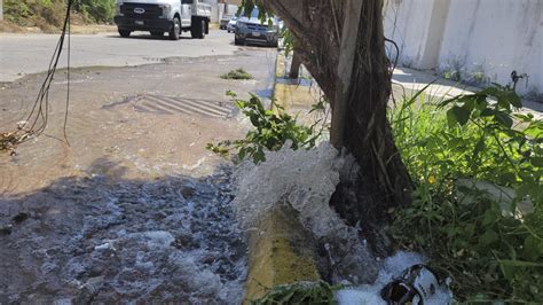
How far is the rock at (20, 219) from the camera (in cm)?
298.0
